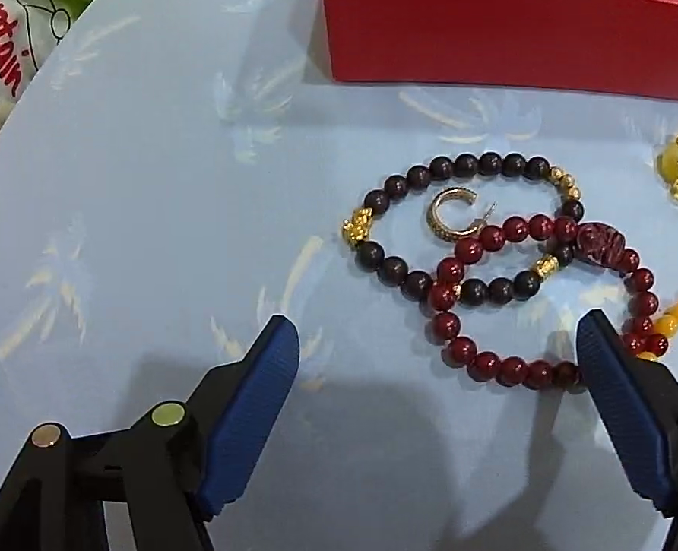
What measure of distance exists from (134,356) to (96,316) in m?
0.020

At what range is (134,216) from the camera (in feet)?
0.489

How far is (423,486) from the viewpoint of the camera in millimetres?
113

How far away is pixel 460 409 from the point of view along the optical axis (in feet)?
0.392

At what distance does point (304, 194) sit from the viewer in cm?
14.7

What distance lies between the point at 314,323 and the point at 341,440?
33 mm

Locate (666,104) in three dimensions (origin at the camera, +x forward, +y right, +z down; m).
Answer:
(0.148, 0.133, -0.067)

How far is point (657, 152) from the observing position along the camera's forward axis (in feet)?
0.463

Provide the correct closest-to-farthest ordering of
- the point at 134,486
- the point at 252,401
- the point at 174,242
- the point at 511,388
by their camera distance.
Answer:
1. the point at 134,486
2. the point at 252,401
3. the point at 511,388
4. the point at 174,242

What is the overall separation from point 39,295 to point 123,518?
0.256ft

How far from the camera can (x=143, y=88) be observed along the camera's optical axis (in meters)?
0.171

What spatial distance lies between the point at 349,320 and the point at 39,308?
0.108 meters

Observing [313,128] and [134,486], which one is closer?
[134,486]

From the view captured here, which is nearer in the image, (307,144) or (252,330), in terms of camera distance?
(252,330)

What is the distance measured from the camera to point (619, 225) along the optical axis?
0.435ft

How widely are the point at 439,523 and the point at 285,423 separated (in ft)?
0.158

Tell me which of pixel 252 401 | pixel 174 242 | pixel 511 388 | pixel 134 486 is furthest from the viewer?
pixel 174 242

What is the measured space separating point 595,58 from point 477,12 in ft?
0.162

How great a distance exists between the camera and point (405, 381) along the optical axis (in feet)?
0.406

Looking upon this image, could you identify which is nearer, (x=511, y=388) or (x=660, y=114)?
(x=511, y=388)

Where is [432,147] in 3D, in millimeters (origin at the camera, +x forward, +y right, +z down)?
(150, 31, -43)

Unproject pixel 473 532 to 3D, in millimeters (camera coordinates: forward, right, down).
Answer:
(107, 31, 69)

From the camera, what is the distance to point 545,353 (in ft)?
0.400
